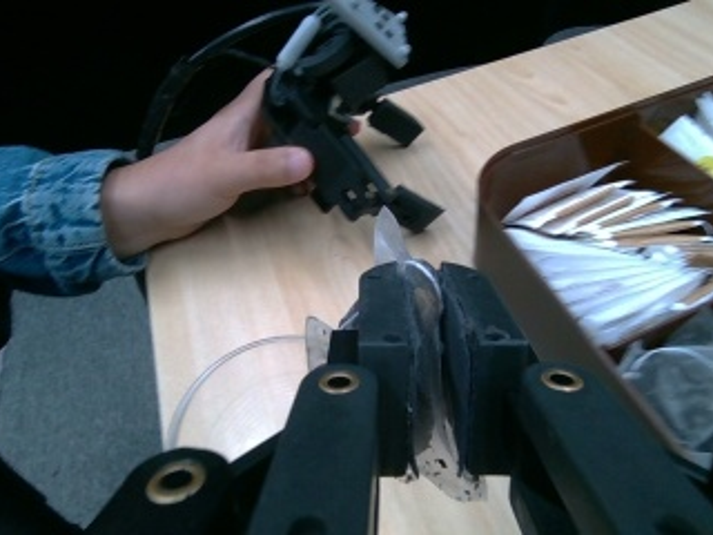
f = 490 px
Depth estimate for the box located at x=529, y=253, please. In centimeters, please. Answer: Around 23.8 cm.
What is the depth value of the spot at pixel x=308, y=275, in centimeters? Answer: Roughly 31.7 cm from the viewpoint.
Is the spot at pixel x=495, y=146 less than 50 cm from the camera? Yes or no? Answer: yes
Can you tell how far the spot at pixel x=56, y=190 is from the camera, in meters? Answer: Its depth is about 0.292 m.
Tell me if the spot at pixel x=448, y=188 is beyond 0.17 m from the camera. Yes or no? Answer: yes
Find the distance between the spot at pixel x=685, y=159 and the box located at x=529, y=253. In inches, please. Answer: Roughly 4.6 in.
